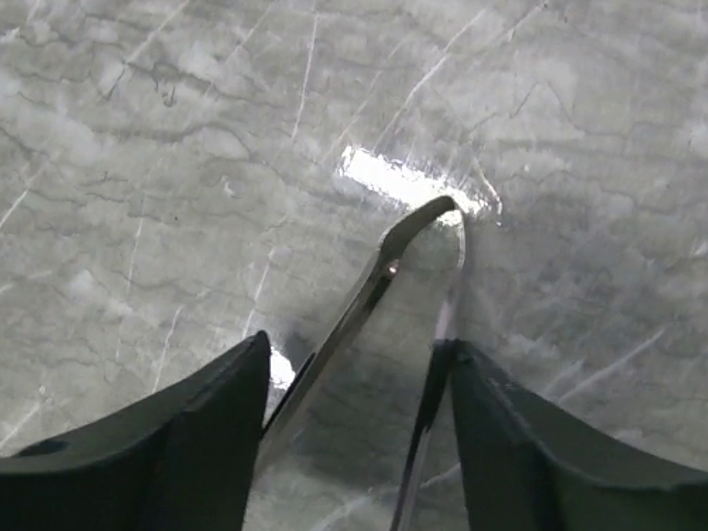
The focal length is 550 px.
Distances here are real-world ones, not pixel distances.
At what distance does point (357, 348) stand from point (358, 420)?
0.021m

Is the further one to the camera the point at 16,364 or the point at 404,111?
the point at 16,364

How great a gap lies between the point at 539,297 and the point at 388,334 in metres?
0.043

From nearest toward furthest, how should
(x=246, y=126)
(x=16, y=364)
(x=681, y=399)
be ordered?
(x=681, y=399)
(x=246, y=126)
(x=16, y=364)

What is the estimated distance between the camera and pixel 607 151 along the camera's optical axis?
0.141 meters

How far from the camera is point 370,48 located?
0.509 feet

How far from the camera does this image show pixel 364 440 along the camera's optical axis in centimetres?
15.9

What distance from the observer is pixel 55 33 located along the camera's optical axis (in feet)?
0.584

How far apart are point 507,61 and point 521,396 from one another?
92 millimetres

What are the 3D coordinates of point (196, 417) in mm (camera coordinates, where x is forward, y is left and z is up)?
(92, 26, -25)

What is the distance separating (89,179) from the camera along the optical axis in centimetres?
17.7

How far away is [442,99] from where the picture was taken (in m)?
0.151

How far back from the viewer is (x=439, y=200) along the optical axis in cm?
15.2

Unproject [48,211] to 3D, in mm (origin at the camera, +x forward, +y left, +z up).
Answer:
(181, 97, 17)

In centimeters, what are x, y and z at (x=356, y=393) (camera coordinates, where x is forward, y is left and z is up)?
(15.9, -0.1, -3.7)

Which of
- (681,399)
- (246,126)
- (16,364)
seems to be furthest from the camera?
(16,364)

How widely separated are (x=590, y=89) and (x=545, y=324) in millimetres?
63

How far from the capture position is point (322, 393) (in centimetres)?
16.1

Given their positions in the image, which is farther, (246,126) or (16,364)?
(16,364)

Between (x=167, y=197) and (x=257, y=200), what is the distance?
0.096ft

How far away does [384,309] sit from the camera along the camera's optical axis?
6.15 inches

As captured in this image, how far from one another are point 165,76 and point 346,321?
9.1 centimetres
